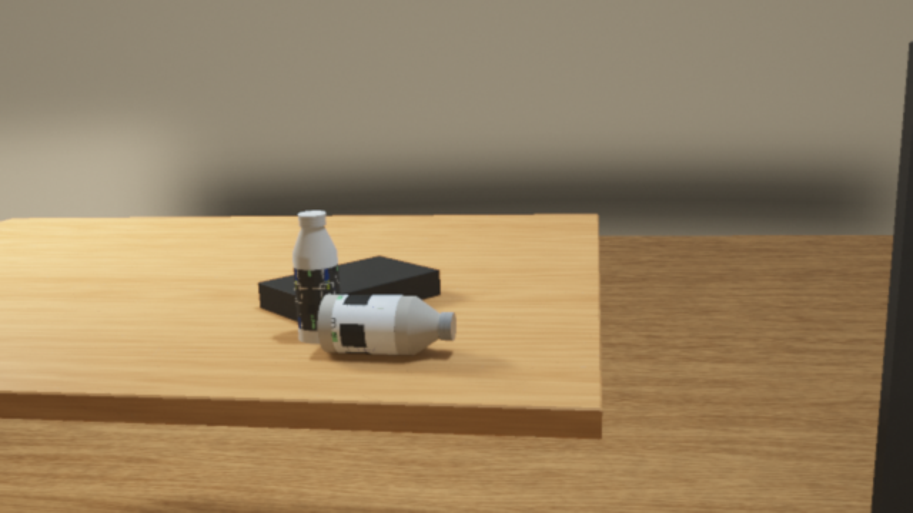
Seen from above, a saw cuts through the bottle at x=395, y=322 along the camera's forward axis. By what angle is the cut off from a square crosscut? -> ~11°
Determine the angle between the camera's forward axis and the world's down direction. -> ~77°
